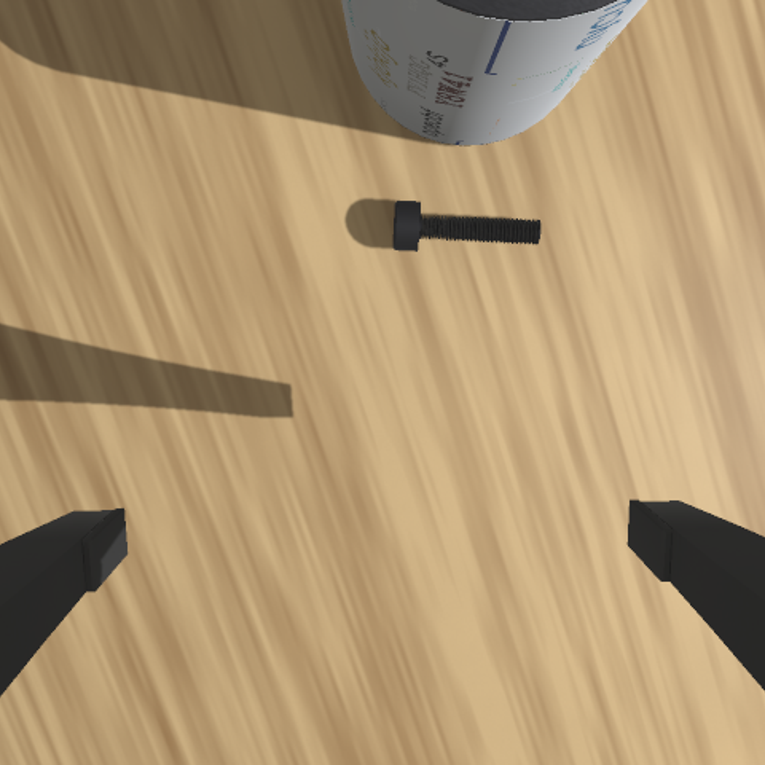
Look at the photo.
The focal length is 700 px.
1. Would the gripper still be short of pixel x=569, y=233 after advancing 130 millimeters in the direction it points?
No
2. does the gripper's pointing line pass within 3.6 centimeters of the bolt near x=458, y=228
No
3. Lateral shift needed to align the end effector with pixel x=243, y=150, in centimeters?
4.2 to the left
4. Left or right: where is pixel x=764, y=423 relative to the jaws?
right
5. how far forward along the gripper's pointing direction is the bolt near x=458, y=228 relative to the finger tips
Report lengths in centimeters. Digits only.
7.7
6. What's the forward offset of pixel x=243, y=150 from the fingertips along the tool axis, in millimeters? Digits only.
91
